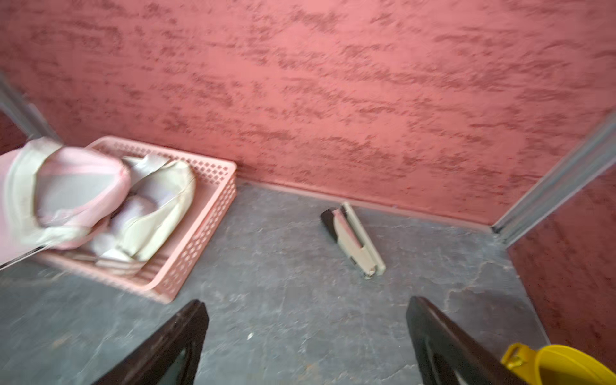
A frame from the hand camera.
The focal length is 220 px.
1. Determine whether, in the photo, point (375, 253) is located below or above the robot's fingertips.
above
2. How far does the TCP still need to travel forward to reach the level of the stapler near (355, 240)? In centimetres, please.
26.5 cm
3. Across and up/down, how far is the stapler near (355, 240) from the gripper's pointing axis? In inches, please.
right by 3.7 in and down by 7.0 in
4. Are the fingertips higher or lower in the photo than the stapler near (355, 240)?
lower
